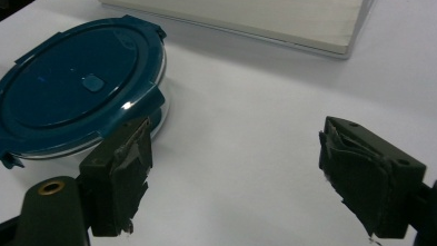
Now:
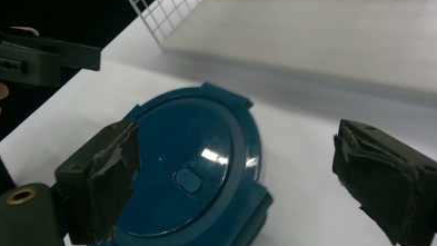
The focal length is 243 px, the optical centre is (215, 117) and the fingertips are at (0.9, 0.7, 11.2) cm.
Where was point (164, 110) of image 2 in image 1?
[84, 35]
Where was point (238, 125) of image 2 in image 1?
[146, 44]
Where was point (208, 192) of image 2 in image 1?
[107, 91]
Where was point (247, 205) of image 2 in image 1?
[138, 97]
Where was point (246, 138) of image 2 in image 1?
[150, 53]
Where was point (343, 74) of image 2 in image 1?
[252, 26]
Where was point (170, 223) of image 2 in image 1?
[69, 115]
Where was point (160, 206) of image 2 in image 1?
[63, 103]
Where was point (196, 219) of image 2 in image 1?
[92, 112]
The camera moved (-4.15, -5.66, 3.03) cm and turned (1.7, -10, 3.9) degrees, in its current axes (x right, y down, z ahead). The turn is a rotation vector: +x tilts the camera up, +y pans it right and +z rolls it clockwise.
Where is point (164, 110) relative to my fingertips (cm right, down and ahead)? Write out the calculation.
Match in image 1: (84, 35)
Lens distortion: small
With the camera's turn undone = (84, 35) rotated by (-1.7, 10, -3.9) degrees = (131, 56)
Disparity in y = 56 - 110 = -54 px
Pixels from centre = 56 - 117 = -61 px
Depth = (focal length · move down - pixels from centre · move ahead) / disparity = (243 · (-5.66) - (-61) · 3.03) / (-54) = (-1375.38 - (-184.83)) / (-54) = -1190.55 / (-54) = 22.0 cm
Right of the camera = (x - centre x) · depth / focal length = (164 - 215) · 22.0 / 243 = -4.6 cm
Down from the camera = (y - centre y) · depth / focal length = (110 - 117) · 22.0 / 243 = -0.6 cm
Offset = (right, down, depth) - fingertips = (-4.6, -0.6, 22.0) - (0.9, 0.7, 11.2) = (-5.5, -1.3, 10.8) cm
Would closing now pinch that exact spot? no
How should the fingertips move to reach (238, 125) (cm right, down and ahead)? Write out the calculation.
Match in image 1: (146, 44)
Lens distortion: small
With the camera's turn undone = (146, 44) rotated by (-1.7, 10, -3.9) degrees = (186, 57)
Disparity in y = 57 - 125 = -68 px
Pixels from centre = 57 - 117 = -60 px
Depth = (focal length · move down - pixels from centre · move ahead) / disparity = (243 · (-5.66) - (-60) · 3.03) / (-68) = (-1375.38 - (-181.8)) / (-68) = -1193.58 / (-68) = 17.6 cm
Right of the camera = (x - centre x) · depth / focal length = (238 - 215) · 17.6 / 243 = 1.7 cm
Down from the camera = (y - centre y) · depth / focal length = (125 - 117) · 17.6 / 243 = 0.6 cm
Offset = (right, down, depth) - fingertips = (1.7, 0.6, 17.6) - (0.9, 0.7, 11.2) = (0.8, -0.1, 6.4) cm
Would closing now pinch that exact spot? no
